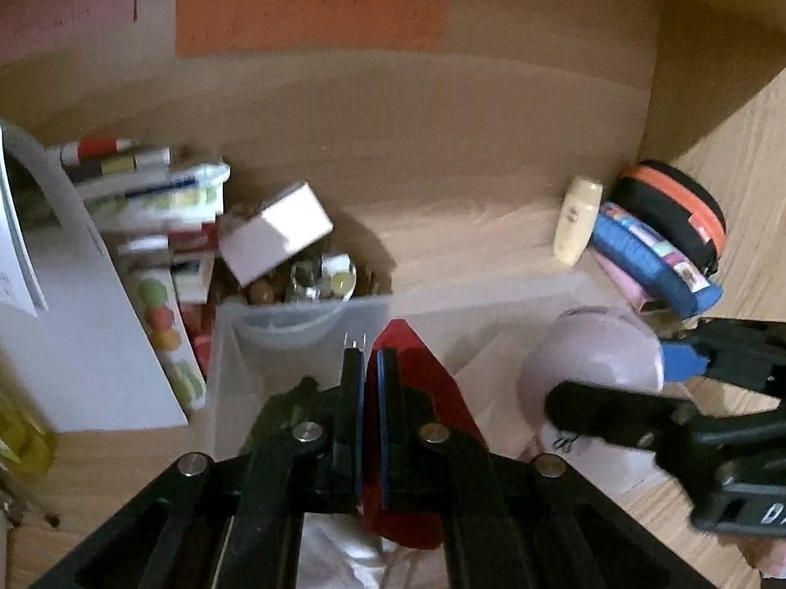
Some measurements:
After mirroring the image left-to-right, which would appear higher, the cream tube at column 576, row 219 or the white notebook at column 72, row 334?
the cream tube
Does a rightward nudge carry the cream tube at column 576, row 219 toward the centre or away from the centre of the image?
away from the centre
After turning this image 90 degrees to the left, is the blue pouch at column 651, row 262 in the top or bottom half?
top
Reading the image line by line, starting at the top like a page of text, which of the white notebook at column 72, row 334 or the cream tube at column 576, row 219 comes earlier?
the cream tube
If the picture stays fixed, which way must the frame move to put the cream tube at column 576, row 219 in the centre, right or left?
right
